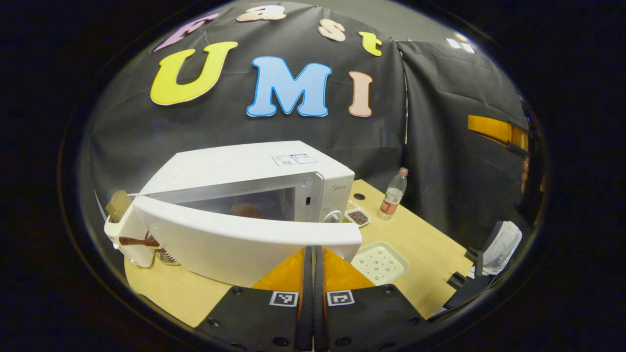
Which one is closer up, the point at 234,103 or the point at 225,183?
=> The point at 225,183.
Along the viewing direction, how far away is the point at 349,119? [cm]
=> 73.2 cm.
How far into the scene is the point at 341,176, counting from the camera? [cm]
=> 30.1 cm.
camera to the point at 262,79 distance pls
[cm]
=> 46.2 cm.
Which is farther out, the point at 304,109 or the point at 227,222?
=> The point at 304,109.
